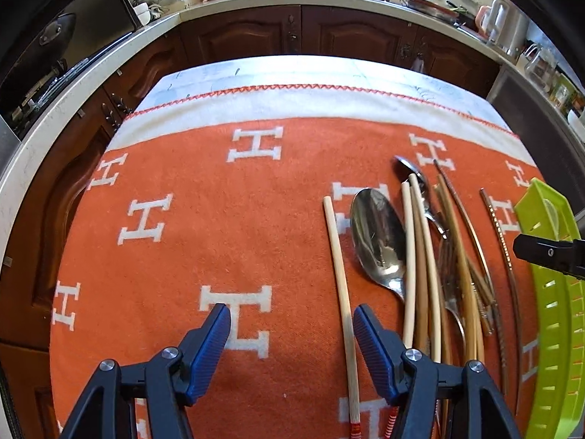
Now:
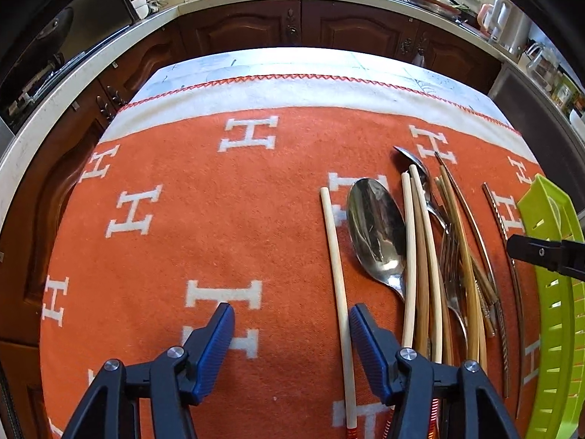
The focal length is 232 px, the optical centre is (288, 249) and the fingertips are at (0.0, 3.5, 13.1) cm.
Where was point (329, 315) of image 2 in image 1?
[334, 316]
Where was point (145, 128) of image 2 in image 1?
[153, 137]
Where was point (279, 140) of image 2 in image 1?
[284, 151]
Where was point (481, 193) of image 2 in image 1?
[478, 199]
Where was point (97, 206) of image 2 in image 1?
[107, 214]
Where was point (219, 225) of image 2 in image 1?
[230, 233]
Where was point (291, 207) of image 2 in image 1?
[297, 215]
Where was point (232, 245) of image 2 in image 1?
[242, 252]
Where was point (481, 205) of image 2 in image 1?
[478, 210]
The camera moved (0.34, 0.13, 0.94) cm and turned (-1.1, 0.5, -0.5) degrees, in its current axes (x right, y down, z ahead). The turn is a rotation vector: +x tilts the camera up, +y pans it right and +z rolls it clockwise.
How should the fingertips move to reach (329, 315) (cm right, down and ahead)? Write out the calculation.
In image 1: (334, 316)
Lens distortion: small
Corrected for the turn = (334, 316) rotated by (1.1, -0.5, 0.5) degrees = (331, 311)
Parallax in y = 311 - 315 = -4 px, too small to triangulate
Depth ≈ 12.4 cm
Right of the camera ≈ 2.3 cm
Down from the camera ≈ 3.7 cm
From the fingertips = (right, down, depth) - fingertips = (2.3, 3.7, 12.4) - (0.0, 3.5, 13.1) = (2.3, 0.2, -0.7) cm
Between the fingers? maybe
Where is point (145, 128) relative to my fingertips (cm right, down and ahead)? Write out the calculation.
In image 1: (153, 137)
Lens distortion: too large to triangulate
Depth ≈ 18.9 cm
Right of the camera ≈ -15.4 cm
Down from the camera ≈ -13.1 cm
From the fingertips = (right, down, depth) - fingertips = (-15.4, -13.1, 18.9) - (0.0, 3.5, 13.1) = (-15.4, -16.6, 5.8) cm
Between the fingers? no
